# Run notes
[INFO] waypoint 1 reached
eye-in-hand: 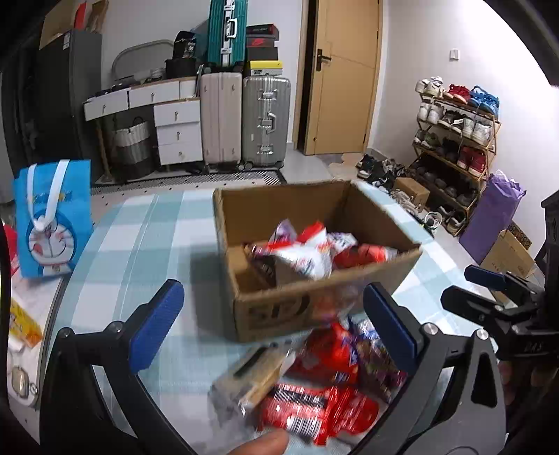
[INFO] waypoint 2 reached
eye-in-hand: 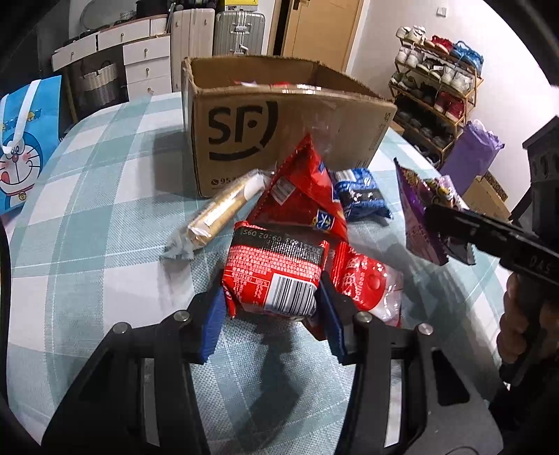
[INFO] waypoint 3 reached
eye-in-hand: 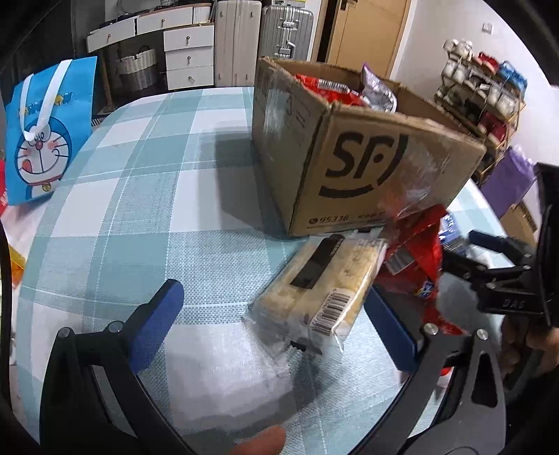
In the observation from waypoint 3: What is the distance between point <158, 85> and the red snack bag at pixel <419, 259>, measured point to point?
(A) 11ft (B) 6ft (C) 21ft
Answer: B
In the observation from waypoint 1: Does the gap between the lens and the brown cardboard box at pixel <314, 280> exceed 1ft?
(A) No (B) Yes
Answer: A
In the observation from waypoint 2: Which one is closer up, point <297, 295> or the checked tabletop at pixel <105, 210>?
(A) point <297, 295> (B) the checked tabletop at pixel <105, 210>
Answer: A
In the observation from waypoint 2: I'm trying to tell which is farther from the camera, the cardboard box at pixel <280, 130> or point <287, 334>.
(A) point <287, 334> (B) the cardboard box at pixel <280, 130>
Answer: B
